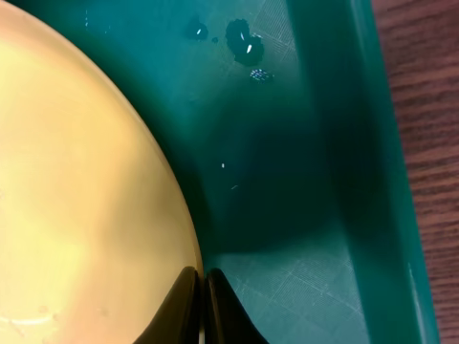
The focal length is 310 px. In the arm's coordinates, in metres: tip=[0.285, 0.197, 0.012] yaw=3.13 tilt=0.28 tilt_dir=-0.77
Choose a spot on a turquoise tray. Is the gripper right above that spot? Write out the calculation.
Turquoise tray: at (268, 118)
Where the gripper would land: (211, 256)
Offset right in the image ≈ 0.017 m
Offset up in the image ≈ 0.050 m
Image right, in the arm's axes = (cos(yaw), sin(yaw)) = (cos(3.13), sin(3.13)) = (-1.000, 0.012)
Image up, in the arm's axes = (-sin(yaw), cos(yaw)) = (-0.012, -1.000)
Move = offset right × image right + offset up × image up = 0.017 × (-1.000, 0.012) + 0.050 × (-0.012, -1.000) = (-0.018, -0.050) m
Target = tip + move = (0.285, 0.197) + (-0.018, -0.050) = (0.267, 0.147) m
Length of the move = √((-0.018)² + (-0.050)²) = 0.053 m
Lined up (within 0.02 m)? 0.053 ≥ 0.02, so no
